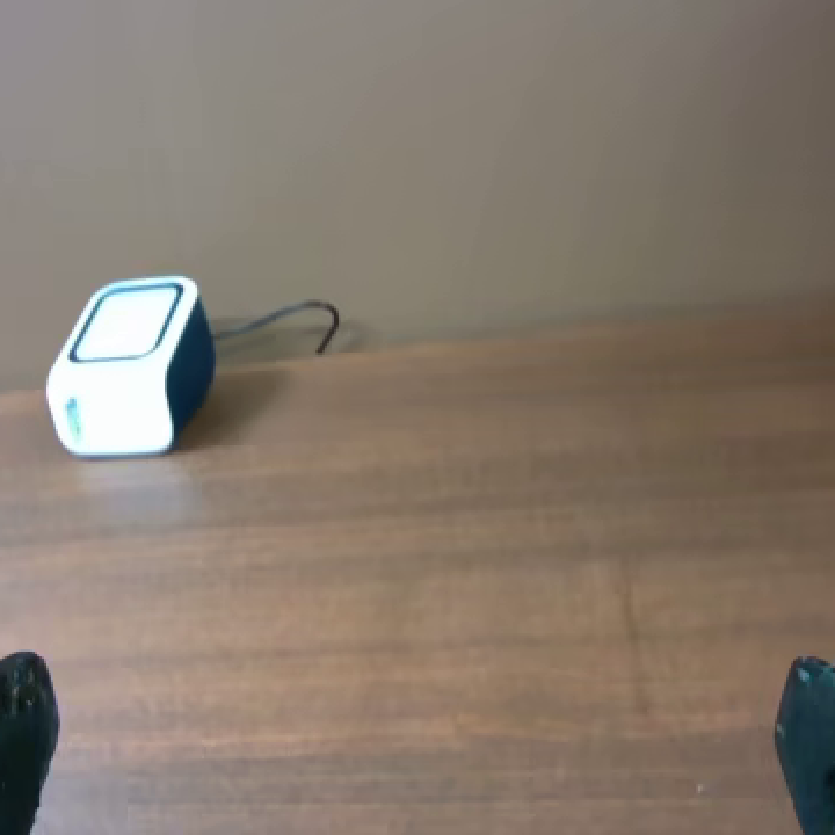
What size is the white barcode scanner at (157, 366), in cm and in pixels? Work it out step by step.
True size ≈ 11.1 cm
Edge pixels: (52, 366), (214, 366)
Size in the image = 214 - 52 = 162 px
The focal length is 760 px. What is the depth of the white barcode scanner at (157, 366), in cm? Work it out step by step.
Distance from the camera = focal length × true size / size in the image = 760 × 11.1 / 162 = 52.1 cm
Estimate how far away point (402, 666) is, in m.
0.323
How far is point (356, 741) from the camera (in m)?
0.293
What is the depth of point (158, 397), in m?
0.498
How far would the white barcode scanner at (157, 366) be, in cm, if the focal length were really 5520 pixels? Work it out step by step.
Distance from the camera = focal length × true size / size in the image = 5520 × 11.1 / 162 = 378.2 cm
